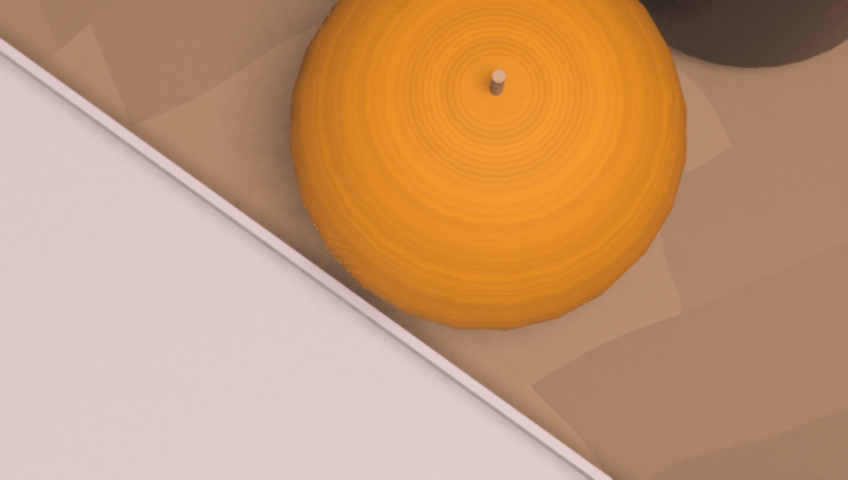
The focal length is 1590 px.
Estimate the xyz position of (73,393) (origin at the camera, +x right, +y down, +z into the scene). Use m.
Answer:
(-0.081, 0.035, 0.367)

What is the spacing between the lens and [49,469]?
1.196 feet

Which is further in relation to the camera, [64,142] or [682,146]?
[64,142]

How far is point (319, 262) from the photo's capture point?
0.375m

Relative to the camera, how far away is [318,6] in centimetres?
38.4

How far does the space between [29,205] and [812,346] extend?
186mm

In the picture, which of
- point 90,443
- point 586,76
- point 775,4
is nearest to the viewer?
point 586,76

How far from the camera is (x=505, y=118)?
30.1cm

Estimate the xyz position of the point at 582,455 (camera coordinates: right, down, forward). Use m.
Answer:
(0.037, 0.050, 0.369)

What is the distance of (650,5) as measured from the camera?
1.182 ft

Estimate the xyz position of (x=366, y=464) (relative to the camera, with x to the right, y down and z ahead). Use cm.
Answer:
(-1.3, 5.1, 36.5)

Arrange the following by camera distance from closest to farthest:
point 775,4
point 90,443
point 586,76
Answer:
1. point 586,76
2. point 775,4
3. point 90,443

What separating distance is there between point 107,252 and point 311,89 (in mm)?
80

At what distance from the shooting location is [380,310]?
37.3cm

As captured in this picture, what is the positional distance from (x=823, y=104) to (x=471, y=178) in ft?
0.392

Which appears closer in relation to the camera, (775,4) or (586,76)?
(586,76)

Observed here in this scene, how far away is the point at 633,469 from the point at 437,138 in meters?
0.108

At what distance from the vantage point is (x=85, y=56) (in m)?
0.382

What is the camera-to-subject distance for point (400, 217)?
307 millimetres

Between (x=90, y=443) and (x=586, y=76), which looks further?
(x=90, y=443)

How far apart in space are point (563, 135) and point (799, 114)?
10.1 cm

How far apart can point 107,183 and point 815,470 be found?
0.178 meters

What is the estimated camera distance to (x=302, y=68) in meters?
0.331
